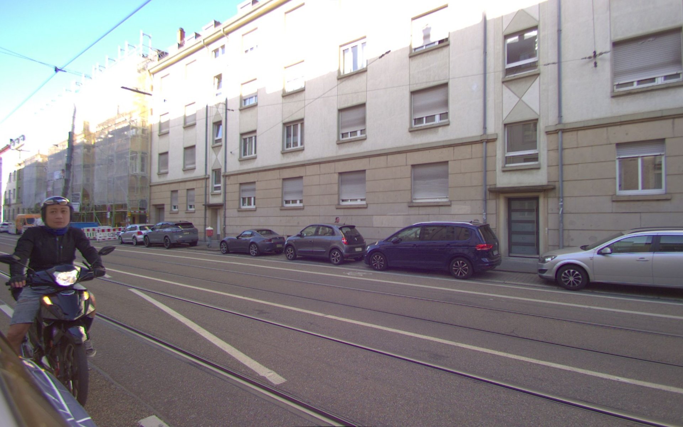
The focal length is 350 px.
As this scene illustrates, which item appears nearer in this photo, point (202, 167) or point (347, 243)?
point (347, 243)

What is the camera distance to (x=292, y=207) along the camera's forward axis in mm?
20053

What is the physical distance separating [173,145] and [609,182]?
28.5m

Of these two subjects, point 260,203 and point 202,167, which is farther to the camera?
point 202,167

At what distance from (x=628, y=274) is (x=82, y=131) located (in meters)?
45.3

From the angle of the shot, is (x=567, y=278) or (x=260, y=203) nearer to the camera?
(x=567, y=278)

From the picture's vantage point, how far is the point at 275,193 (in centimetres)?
2107

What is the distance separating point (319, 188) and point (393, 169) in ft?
14.7

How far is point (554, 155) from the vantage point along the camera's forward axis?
12.3m

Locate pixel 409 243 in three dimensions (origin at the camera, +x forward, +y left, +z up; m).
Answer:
(11.24, -2.31, -0.97)

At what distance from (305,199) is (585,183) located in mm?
12671

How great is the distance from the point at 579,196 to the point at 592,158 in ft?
4.10

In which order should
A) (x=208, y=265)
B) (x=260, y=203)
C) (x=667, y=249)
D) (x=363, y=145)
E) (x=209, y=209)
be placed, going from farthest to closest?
(x=209, y=209)
(x=260, y=203)
(x=363, y=145)
(x=208, y=265)
(x=667, y=249)

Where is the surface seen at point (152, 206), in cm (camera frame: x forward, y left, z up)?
(3107, 1611, 49)

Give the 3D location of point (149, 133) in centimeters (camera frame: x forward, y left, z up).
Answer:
(3114, 1639, 669)

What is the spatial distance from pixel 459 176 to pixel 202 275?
33.6 ft

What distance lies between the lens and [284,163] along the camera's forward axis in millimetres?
20731

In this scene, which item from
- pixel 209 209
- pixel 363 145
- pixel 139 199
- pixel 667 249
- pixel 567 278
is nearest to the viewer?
pixel 667 249

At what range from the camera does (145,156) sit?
101 feet

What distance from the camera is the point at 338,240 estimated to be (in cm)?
1343

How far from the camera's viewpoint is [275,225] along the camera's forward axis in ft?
68.8

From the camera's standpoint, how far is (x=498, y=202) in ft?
44.0

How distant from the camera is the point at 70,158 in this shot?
3832cm
